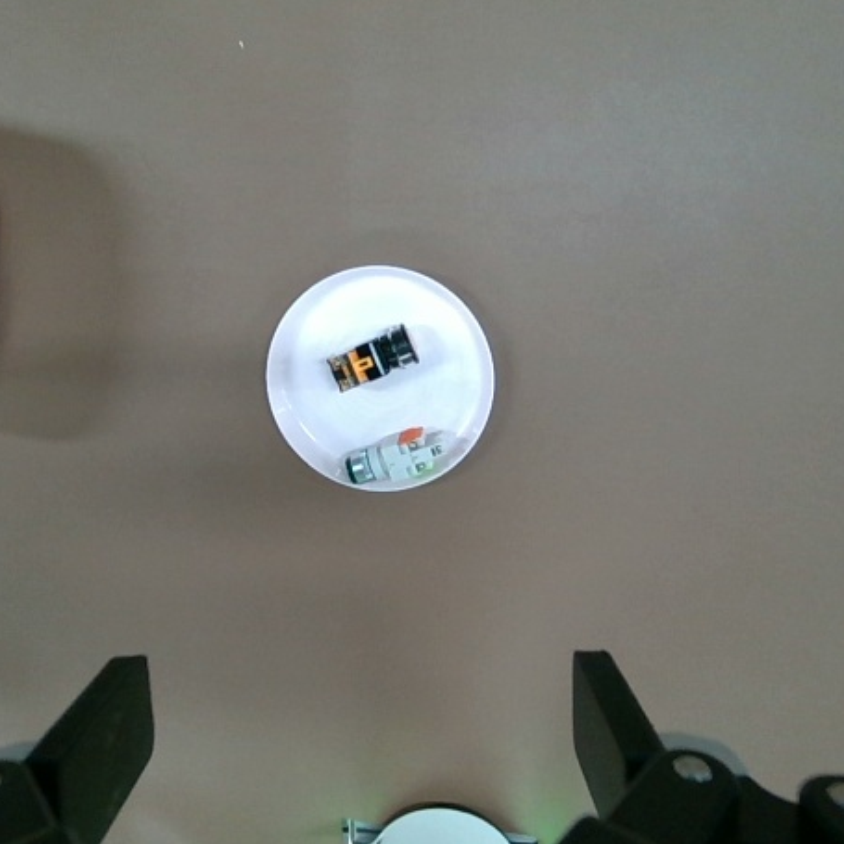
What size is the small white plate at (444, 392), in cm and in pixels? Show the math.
Actual size ~ 18.3 cm
Edge pixels: (266, 378), (492, 378)
Size in the image = 492 - 266 = 226 px
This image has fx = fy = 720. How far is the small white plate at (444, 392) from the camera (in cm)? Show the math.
Depth = focal length * actual size / size in the image = 720 * 18.3 / 226 = 58.3 cm
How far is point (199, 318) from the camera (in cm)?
59.8
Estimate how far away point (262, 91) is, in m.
0.56
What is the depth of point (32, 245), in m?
0.60
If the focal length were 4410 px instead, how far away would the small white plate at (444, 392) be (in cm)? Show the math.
Depth = focal length * actual size / size in the image = 4410 * 18.3 / 226 = 357.1 cm
